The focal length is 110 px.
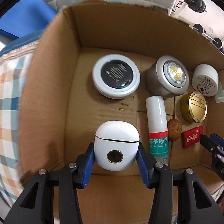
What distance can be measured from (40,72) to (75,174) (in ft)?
0.31

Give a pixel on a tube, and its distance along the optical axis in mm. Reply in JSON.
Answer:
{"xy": [157, 130], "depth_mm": 142}

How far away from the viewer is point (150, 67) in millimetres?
146

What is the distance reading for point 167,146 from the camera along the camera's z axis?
13.9 centimetres

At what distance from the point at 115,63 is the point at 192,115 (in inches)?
6.20

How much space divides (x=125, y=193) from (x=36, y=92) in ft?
0.52

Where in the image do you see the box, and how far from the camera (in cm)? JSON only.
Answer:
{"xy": [45, 103], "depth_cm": 9.5}

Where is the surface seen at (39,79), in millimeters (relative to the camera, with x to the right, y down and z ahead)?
(-68, -31, 78)

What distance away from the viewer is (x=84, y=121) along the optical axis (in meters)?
0.16

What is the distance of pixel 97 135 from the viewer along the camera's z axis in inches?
4.08

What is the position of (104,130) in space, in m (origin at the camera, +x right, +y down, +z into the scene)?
(-0.008, 0.018, 0.102)

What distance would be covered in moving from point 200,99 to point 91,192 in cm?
24.1

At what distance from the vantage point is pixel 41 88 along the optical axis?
0.08m

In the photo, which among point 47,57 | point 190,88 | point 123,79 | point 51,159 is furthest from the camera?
point 190,88

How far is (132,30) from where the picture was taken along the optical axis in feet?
0.39

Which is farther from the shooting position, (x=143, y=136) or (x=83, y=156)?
(x=143, y=136)

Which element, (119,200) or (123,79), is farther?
(123,79)

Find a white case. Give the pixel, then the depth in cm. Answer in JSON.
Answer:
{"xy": [117, 147], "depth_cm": 9.8}

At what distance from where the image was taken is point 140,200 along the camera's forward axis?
9.5cm

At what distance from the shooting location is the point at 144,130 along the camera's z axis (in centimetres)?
16.2
